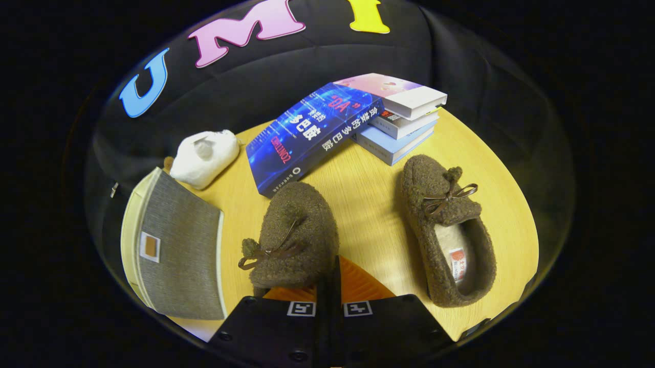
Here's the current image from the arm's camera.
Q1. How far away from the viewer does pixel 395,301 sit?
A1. 6.2 cm

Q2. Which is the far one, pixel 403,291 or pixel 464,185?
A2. pixel 464,185

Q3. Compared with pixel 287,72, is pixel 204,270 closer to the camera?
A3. yes

